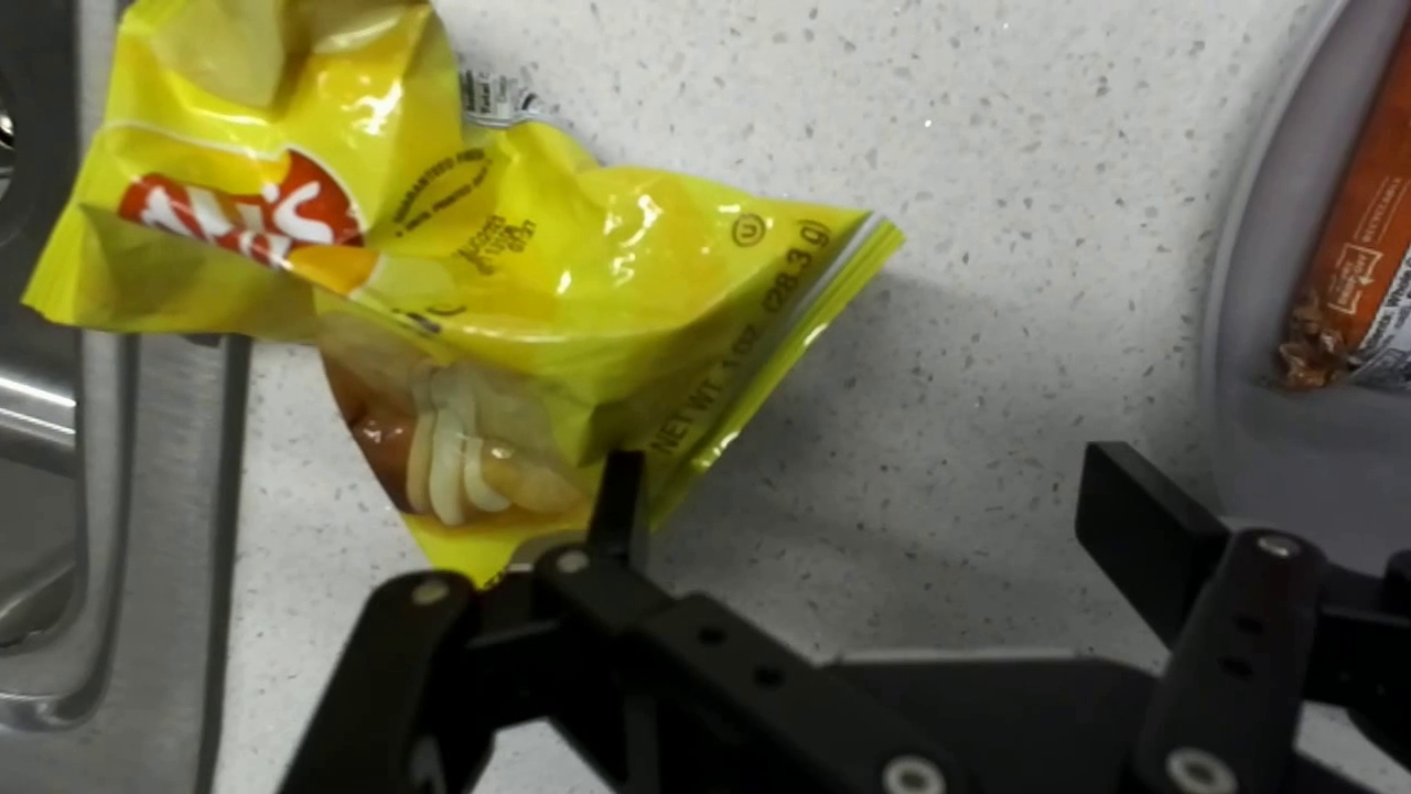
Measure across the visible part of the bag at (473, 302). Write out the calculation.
Physical size ≈ 13.6 cm
Endpoints: (101, 125), (741, 430)
Apparent size = √((741 - 101)² + (430 - 125)²) = 709 px
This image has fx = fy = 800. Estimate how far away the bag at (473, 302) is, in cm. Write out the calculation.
Distance = focal length × physical size / apparent size = 800 × 13.6 / 709 = 15.3 cm
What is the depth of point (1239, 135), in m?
0.183
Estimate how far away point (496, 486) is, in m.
0.169
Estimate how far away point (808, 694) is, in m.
0.079
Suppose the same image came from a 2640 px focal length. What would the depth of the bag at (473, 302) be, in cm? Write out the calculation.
Distance = focal length × physical size / apparent size = 2640 × 13.6 / 709 = 50.6 cm
